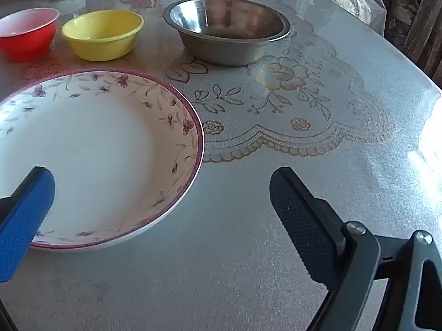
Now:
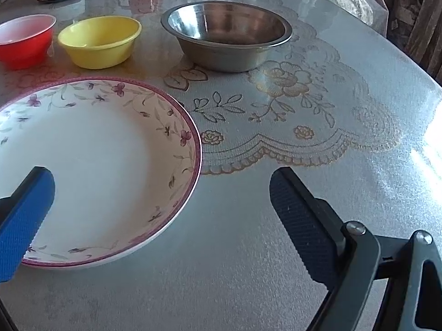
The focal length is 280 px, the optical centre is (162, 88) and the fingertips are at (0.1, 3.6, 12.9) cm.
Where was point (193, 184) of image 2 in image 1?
[196, 171]
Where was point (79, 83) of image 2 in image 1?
[83, 75]
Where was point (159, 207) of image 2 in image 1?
[163, 192]
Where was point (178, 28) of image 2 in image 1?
[179, 22]
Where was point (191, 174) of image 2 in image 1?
[194, 161]
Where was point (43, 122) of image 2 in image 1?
[48, 112]
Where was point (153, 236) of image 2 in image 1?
[157, 220]
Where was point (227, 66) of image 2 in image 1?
[227, 59]
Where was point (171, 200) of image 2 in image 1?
[174, 186]
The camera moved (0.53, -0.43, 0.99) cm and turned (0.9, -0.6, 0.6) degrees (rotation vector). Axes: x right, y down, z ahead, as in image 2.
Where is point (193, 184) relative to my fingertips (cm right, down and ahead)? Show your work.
Match in image 1: (196, 171)
Lens distortion: too large to triangulate
Estimated depth ≈ 17.3 cm
Right of the camera ≈ 2.1 cm
Down from the camera ≈ 6.2 cm
From the fingertips = (right, down, depth) − fingertips = (2.1, 6.2, 17.3) − (0.1, 3.6, 12.9) = (2.0, 2.6, 4.4) cm
Would closing now pinch that exact spot? no
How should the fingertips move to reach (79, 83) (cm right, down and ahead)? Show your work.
Match in image 1: (83, 75)
Lens distortion: small
Corrected for the turn = (83, 75) rotated by (-0.9, 0.6, -0.6) degrees = (86, 80)
Shift in x = 86 − 79 = 7 px, too small to triangulate
Estimated depth ≈ 28.8 cm
Right of the camera ≈ -8.8 cm
Down from the camera ≈ -0.5 cm
From the fingertips = (right, down, depth) − fingertips = (-8.8, -0.5, 28.8) − (0.1, 3.6, 12.9) = (-8.9, -4.1, 15.9) cm
Would closing now pinch that exact spot? no
